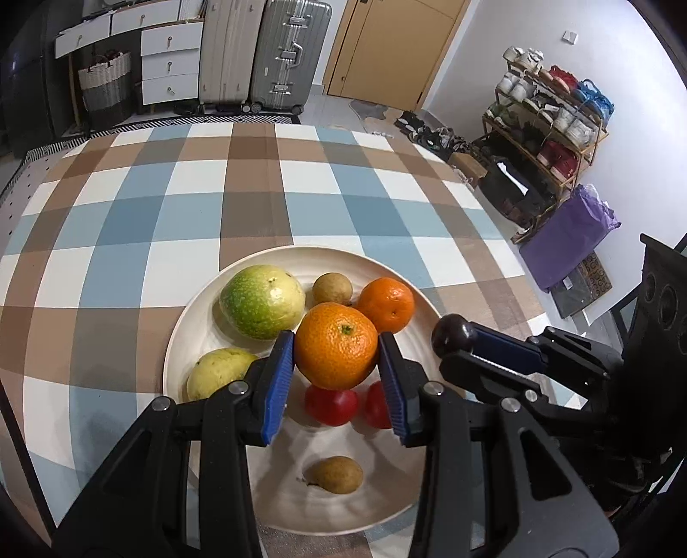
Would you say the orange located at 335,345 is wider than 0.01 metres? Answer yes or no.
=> Yes.
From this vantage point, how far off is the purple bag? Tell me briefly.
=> Somewhere near 0.938 metres.
